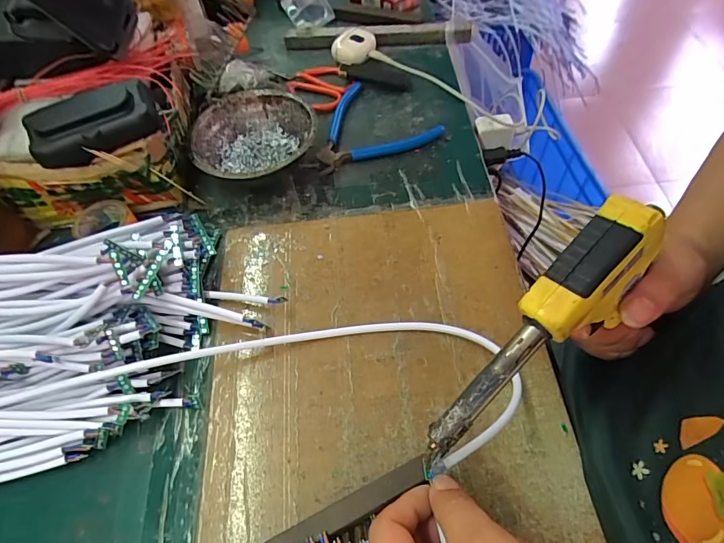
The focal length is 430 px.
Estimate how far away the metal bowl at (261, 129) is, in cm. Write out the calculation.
Edge pixels: (190, 133), (316, 133)
Real span across the view ≈ 12.7 cm
Span in pixels = 316 - 190 = 126 px
Depth = focal length · real span / span in pixels = 430 · 12.7 / 126 = 43.3 cm
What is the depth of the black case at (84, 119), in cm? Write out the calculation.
Edge pixels: (28, 148), (156, 101)
Real span across the view ≈ 11.7 cm
Span in pixels = √((156 - 28)² + (148 - 101)²) = 136 px
Depth = focal length · real span / span in pixels = 430 · 11.7 / 136 = 37.0 cm
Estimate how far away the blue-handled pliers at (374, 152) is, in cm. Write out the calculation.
Edge pixels: (347, 87), (442, 138)
Real span across the view ≈ 11.5 cm
Span in pixels = √((442 - 347)² + (138 - 87)²) = 108 px
Depth = focal length · real span / span in pixels = 430 · 11.5 / 108 = 45.8 cm
